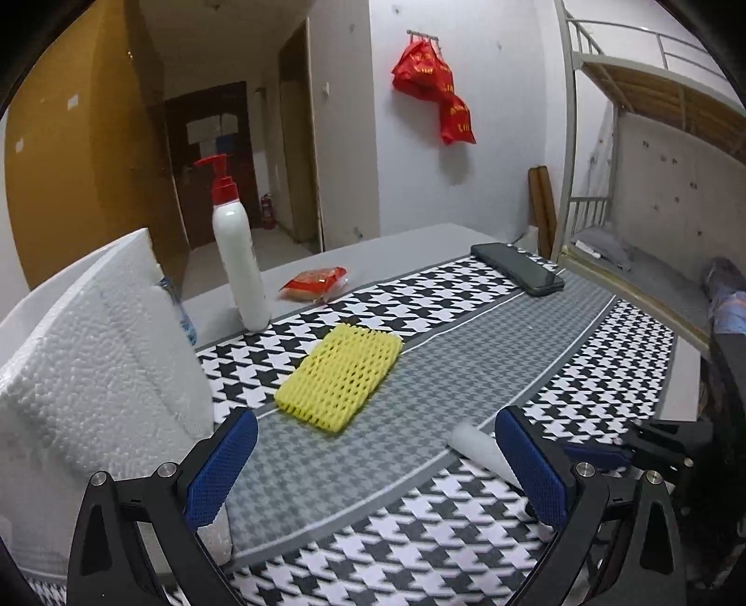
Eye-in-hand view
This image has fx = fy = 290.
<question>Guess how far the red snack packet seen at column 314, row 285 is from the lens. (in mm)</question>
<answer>approximately 348 millimeters</answer>
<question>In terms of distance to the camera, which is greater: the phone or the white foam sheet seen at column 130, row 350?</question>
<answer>the phone</answer>
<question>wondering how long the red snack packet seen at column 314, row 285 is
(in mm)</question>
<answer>approximately 87 millimeters</answer>
